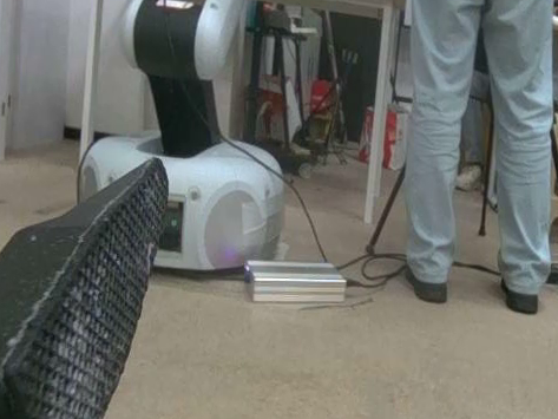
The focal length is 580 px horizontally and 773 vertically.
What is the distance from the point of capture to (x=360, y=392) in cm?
104.2

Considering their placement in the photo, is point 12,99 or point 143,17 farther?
point 12,99

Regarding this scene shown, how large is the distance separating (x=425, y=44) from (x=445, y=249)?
40.4 cm

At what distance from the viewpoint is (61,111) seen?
110.14 inches

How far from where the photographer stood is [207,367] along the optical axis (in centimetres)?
108.7

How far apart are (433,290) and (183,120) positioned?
0.728 m

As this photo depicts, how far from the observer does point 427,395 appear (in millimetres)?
1036

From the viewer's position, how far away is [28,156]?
2.463 metres

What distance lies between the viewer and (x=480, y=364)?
1.160m

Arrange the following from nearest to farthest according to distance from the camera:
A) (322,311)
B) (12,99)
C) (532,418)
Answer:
(532,418) → (322,311) → (12,99)

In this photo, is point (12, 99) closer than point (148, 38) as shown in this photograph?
No

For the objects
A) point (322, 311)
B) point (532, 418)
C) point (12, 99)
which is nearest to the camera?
point (532, 418)

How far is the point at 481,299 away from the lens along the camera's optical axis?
58.77 inches

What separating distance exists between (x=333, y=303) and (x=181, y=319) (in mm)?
361

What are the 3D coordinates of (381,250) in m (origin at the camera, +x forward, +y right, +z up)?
(1.814, 0.329, -0.097)

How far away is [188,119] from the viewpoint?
154.3 cm

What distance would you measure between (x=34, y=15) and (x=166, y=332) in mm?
1750

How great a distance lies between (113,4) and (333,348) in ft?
6.512

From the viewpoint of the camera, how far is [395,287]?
1.522 meters

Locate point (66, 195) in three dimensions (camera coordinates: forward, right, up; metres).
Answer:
(1.994, -0.685, 0.039)

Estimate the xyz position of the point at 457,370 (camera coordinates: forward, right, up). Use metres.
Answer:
(1.133, 0.358, -0.241)

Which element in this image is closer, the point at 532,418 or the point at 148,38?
the point at 532,418

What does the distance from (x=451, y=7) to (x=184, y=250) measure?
796mm
